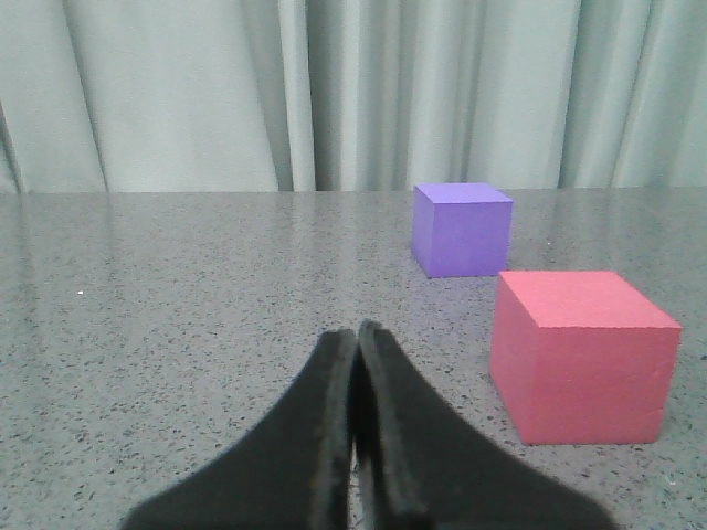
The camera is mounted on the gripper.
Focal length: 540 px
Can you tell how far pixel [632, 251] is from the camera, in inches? 18.7in
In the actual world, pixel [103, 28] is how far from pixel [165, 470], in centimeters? 51.5cm
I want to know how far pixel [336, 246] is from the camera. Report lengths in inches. 18.7in
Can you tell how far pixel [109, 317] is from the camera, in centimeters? 34.7cm
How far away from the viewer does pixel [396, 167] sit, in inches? 27.2in
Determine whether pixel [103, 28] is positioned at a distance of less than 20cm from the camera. No
